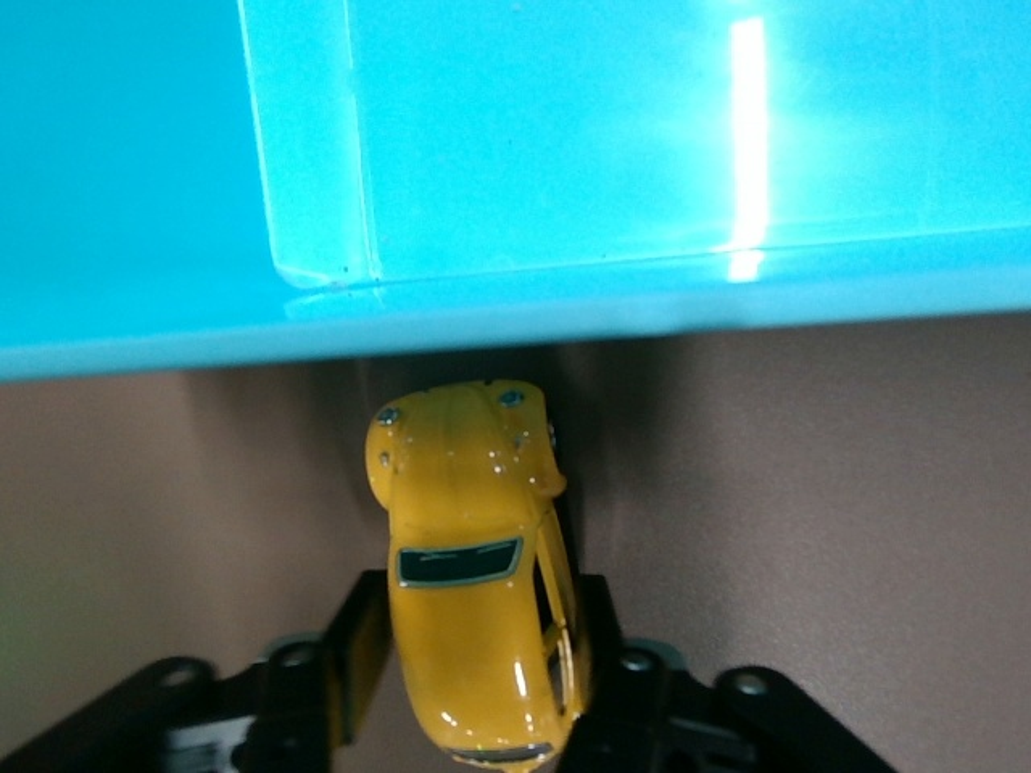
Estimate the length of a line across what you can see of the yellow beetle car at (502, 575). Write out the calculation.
Actual span ~ 4.3 cm
Opposite edges: (390, 594), (568, 565)
Span in the image = sqrt((568 - 390)**2 + (594 - 565)**2) = 180 px
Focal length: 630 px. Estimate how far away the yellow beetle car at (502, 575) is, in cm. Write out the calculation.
Depth = focal length * actual span / span in the image = 630 * 4.3 / 180 = 15.1 cm
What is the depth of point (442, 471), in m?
0.147
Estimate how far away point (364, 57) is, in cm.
15.9
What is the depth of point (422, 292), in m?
0.155
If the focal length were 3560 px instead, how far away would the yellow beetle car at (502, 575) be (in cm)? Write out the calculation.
Depth = focal length * actual span / span in the image = 3560 * 4.3 / 180 = 85.0 cm
